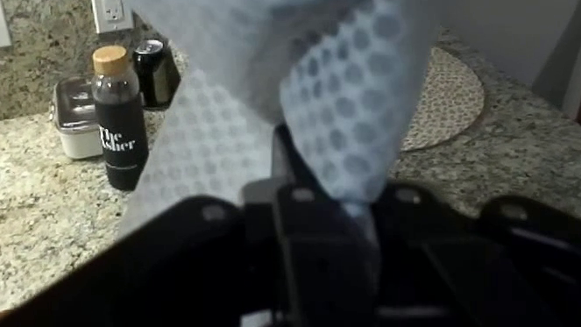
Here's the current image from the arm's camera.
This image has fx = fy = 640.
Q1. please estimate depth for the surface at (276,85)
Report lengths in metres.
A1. 0.149 m.

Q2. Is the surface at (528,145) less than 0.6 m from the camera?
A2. No.

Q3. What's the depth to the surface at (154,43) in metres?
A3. 1.153 m.

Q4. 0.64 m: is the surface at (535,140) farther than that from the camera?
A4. Yes.

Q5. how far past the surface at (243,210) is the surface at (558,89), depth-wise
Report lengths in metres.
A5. 1.502 m.

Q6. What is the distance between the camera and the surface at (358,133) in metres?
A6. 0.133 m.

